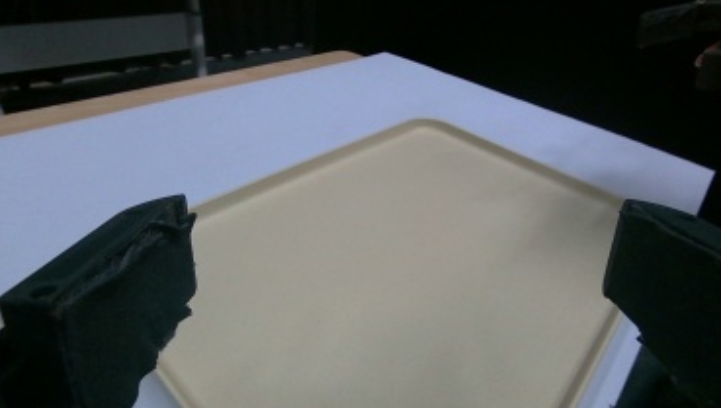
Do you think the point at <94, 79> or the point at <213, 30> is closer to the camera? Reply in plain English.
The point at <94, 79>, by the look of it.
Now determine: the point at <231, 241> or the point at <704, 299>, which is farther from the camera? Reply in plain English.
The point at <231, 241>, it's more distant.
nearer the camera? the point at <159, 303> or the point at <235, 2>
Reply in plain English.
That would be the point at <159, 303>.
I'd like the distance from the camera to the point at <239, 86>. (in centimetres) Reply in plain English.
Somewhere near 54.3 centimetres.
